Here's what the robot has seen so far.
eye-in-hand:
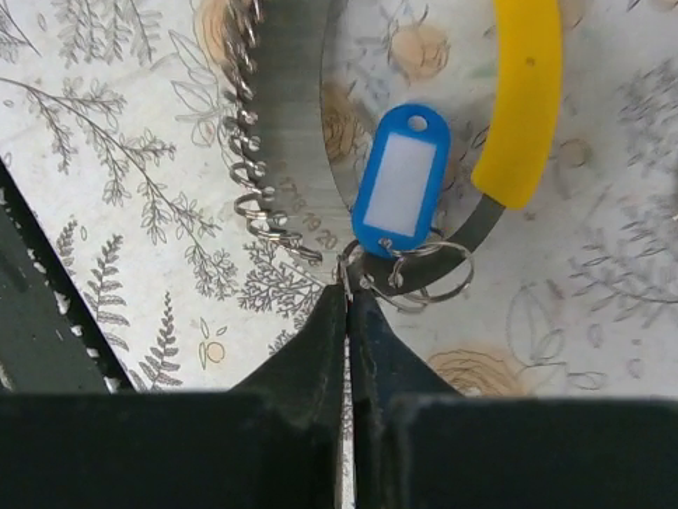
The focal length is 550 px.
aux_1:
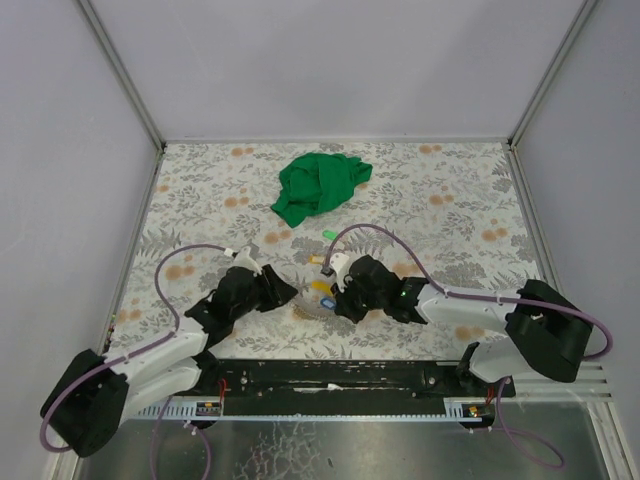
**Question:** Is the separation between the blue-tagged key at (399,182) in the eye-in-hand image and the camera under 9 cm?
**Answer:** no

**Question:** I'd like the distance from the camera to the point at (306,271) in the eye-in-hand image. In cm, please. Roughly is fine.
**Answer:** 19

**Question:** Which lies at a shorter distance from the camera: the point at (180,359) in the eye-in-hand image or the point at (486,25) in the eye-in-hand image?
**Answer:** point at (486,25) in the eye-in-hand image

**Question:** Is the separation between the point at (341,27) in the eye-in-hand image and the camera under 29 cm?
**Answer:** yes

